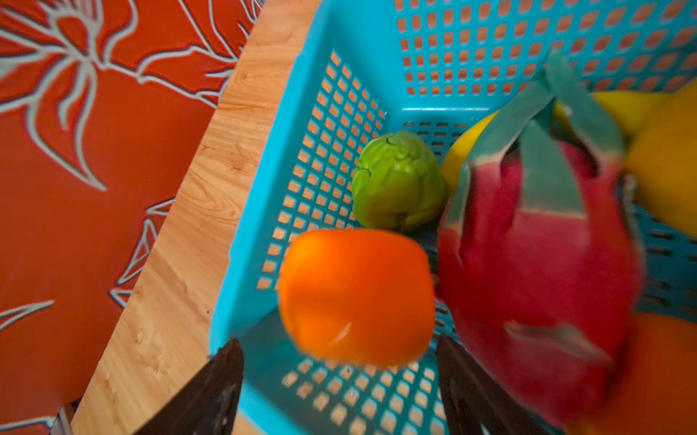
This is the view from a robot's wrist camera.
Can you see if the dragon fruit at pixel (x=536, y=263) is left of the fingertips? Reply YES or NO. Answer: NO
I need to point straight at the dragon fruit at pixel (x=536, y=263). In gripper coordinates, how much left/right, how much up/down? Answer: right by 8.2 cm and up by 2.4 cm
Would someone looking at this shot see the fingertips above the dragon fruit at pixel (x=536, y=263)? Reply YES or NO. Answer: NO
